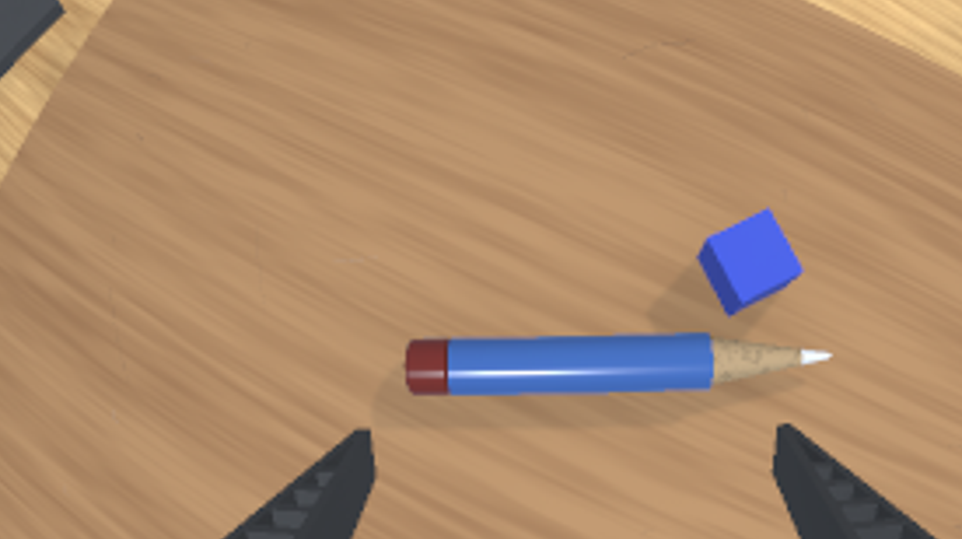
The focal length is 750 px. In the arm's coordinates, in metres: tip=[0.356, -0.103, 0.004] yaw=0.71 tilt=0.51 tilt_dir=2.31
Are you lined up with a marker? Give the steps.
Marker: pixel (589, 362)
Going straight down, the gripper lands at: (578, 455)
Offset right in the picture ≈ 0.004 m
Offset up in the picture ≈ 0.028 m
Picture right, in the arm's axes = (cos(yaw), sin(yaw)) = (cos(0.71), sin(0.71)) = (0.758, 0.652)
Picture up, in the arm's axes = (-sin(yaw), cos(yaw)) = (-0.652, 0.758)
Move = offset right × picture right + offset up × picture up = 0.004 × (0.758, 0.652) + 0.028 × (-0.652, 0.758) = (-0.015, 0.024) m
Goal = tip + move = (0.356, -0.103) + (-0.015, 0.024) = (0.341, -0.079) m
Length of the move = √((-0.015)² + 0.024²) = 0.028 m
Lined up (within 0.02 m)? 0.028 ≥ 0.02, so no
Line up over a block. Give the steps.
Block: pixel (750, 260)
Going straight down, the gripper lands at: (578, 455)
Offset right in the picture ≈ 0.056 m
Offset up in the picture ≈ 0.059 m
Picture right, in the arm's axes = (cos(yaw), sin(yaw)) = (cos(0.71), sin(0.71)) = (0.758, 0.652)
Picture up, in the arm's axes = (-sin(yaw), cos(yaw)) = (-0.652, 0.758)
Move = offset right × picture right + offset up × picture up = 0.056 × (0.758, 0.652) + 0.059 × (-0.652, 0.758) = (0.004, 0.081) m
Goal = tip + move = (0.356, -0.103) + (0.004, 0.081) = (0.360, -0.022) m
Length of the move = √(0.004² + 0.081²) = 0.081 m
Lined up before the move (within 0.02 m)? 0.081 ≥ 0.02, so no
